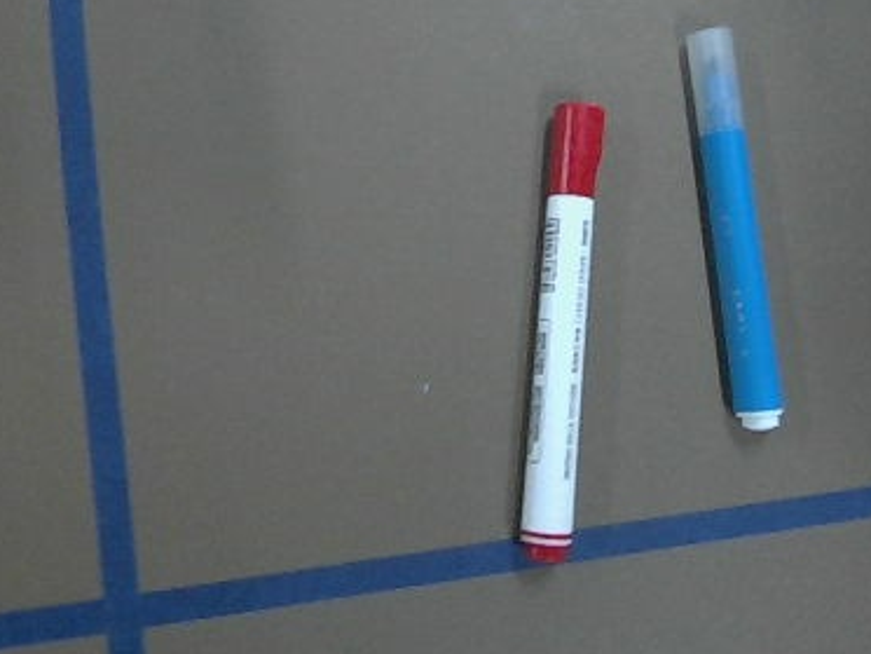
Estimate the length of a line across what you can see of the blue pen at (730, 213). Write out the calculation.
Physical size ≈ 13.3 cm
Edge pixels: (705, 28), (761, 430)
Size in pixels = √((761 - 705)² + (430 - 28)²) = 406 px
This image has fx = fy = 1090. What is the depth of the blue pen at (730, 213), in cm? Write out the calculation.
Depth = focal length · physical size / size in pixels = 1090 · 13.3 / 406 = 35.7 cm
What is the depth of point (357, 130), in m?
0.350
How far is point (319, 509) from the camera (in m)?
0.330
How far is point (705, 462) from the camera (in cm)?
35.3
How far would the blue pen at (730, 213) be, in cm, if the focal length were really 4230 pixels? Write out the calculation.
Depth = focal length · physical size / size in pixels = 4230 · 13.3 / 406 = 138.6 cm
